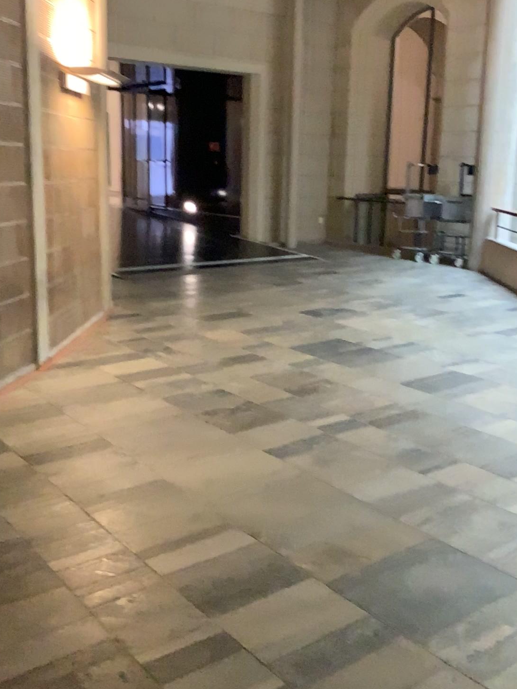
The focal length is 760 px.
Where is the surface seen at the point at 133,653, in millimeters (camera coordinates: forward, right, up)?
(2384, -385, -949)

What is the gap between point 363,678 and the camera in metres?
2.29

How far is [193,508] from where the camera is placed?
3352mm

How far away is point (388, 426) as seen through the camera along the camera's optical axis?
14.4ft

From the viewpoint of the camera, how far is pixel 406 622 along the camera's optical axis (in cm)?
257

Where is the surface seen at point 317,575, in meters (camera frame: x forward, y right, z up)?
(2.84, 0.22, -0.85)

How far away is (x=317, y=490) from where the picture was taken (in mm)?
3558

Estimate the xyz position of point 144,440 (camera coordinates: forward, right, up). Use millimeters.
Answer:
(4119, -618, -519)

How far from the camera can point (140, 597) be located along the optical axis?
2673mm

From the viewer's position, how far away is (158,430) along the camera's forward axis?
14.0ft

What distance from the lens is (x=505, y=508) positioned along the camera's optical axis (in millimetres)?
3396

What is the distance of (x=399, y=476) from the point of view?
3722 millimetres
